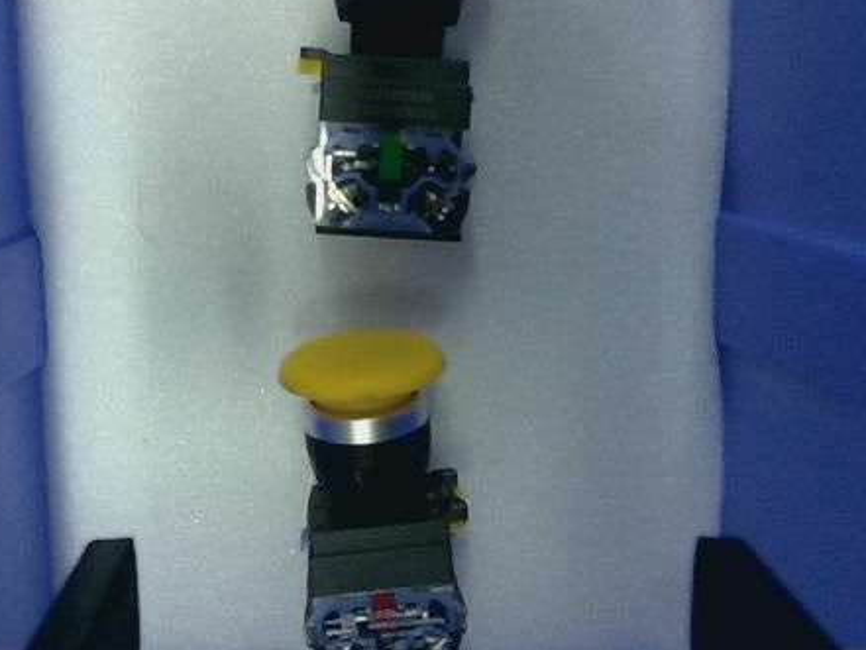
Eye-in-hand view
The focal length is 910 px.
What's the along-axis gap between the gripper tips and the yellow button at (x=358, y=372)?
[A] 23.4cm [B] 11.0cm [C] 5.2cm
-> C
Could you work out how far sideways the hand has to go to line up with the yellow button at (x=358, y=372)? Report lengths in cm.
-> 1.2cm left
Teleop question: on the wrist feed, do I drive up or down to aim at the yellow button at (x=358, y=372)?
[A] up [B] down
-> A
